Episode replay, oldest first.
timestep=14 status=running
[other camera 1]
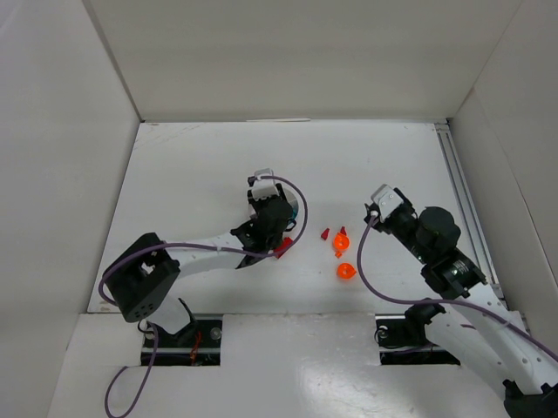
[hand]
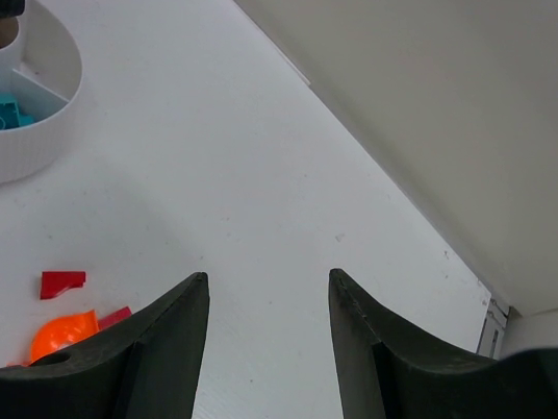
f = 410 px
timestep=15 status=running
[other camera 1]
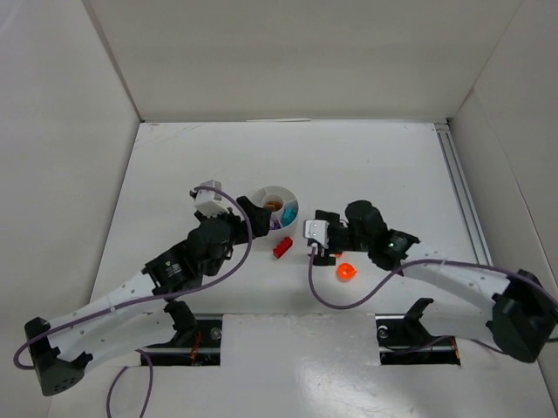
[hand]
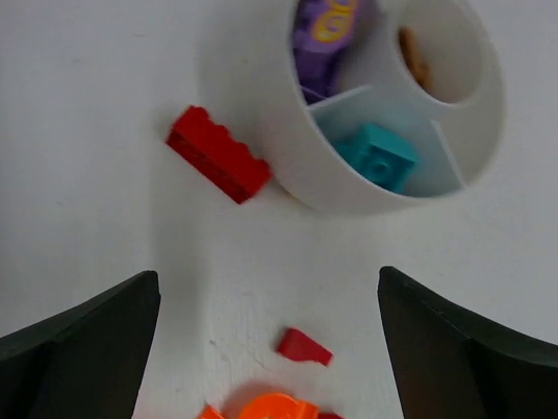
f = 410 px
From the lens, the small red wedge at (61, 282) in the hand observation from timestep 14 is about 12.8 in away.
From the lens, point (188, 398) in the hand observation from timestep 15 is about 9.6 in away.
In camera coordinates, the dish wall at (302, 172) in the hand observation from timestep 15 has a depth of 9.2 in.
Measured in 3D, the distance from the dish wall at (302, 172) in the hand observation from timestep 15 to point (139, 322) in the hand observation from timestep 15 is 5.2 in.
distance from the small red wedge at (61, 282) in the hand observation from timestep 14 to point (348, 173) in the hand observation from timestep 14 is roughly 16.1 in
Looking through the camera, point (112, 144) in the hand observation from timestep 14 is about 16.6 in away.
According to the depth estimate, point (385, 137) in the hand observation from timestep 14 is 26.1 in from the camera.
